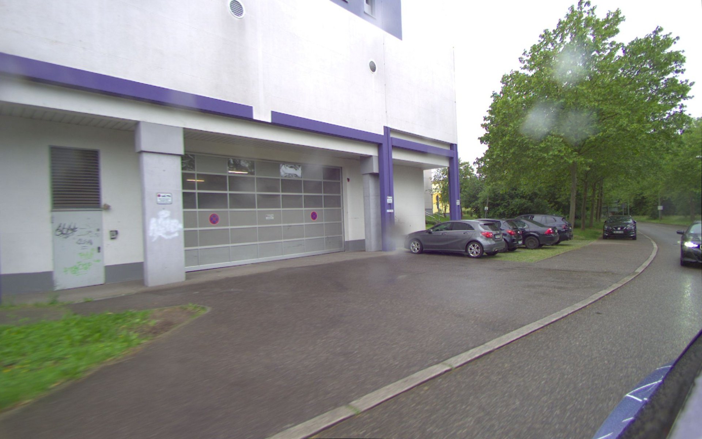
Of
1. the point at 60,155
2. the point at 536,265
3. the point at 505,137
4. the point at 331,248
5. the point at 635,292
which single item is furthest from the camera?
the point at 505,137

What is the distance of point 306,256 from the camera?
1604cm

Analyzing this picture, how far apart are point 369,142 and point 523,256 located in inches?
314

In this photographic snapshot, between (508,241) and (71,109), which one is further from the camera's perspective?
(508,241)

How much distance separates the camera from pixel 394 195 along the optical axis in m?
17.5

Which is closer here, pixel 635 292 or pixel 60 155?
pixel 635 292

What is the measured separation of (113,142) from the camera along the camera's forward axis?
36.3 ft

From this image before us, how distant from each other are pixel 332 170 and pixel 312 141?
5.59 meters

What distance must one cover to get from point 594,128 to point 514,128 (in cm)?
466

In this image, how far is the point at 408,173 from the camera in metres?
22.2

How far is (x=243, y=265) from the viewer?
14.0m

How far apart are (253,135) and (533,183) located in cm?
2996

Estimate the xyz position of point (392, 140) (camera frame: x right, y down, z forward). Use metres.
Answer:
(2.25, -3.47, 17.52)

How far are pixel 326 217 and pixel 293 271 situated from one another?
21.7 ft

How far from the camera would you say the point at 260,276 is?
1072 cm

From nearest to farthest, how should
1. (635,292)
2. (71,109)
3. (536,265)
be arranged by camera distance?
1. (635,292)
2. (71,109)
3. (536,265)

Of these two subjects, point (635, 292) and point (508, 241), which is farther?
point (508, 241)

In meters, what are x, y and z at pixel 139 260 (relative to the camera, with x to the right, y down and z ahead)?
(-6.51, 1.38, 11.45)

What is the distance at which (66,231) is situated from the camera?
10.2 metres

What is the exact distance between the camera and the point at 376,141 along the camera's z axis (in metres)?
16.7

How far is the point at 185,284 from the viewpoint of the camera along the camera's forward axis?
32.9ft

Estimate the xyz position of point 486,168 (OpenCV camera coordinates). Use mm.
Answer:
(9690, -3115, 25106)

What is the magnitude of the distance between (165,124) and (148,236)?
122 inches
